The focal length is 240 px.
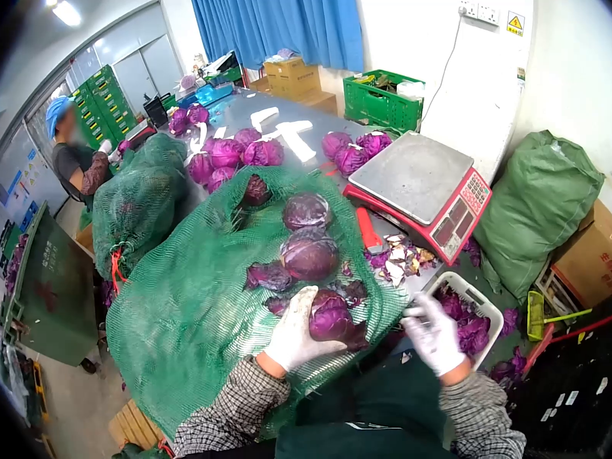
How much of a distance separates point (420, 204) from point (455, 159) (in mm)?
213

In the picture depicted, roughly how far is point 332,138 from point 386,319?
541 mm

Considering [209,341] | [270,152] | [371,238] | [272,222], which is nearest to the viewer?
[209,341]

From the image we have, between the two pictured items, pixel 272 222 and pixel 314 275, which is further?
pixel 272 222

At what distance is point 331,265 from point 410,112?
3.630 feet

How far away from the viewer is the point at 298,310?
0.358 metres

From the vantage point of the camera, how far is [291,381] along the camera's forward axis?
15.30 inches

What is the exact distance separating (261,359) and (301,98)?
7.332ft

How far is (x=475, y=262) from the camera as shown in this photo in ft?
3.983

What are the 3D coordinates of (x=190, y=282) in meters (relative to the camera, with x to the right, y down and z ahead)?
(-0.268, 0.120, 0.485)

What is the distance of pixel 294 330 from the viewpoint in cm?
33.7

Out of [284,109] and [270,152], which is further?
[284,109]

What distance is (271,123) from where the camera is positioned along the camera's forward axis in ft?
3.352

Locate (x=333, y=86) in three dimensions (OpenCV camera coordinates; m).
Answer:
(0.245, -1.393, 1.966)

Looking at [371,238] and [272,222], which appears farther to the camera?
[272,222]

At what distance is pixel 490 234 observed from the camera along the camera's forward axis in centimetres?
103.3

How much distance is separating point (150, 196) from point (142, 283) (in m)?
0.245

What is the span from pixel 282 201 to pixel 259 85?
94.60 inches

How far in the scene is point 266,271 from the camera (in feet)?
1.790

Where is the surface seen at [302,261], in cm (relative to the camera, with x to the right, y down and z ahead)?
(-0.8, 6.3, 45.2)

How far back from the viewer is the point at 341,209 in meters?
0.536

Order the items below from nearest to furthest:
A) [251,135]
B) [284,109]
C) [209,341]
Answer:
[209,341]
[251,135]
[284,109]

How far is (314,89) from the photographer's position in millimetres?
2020
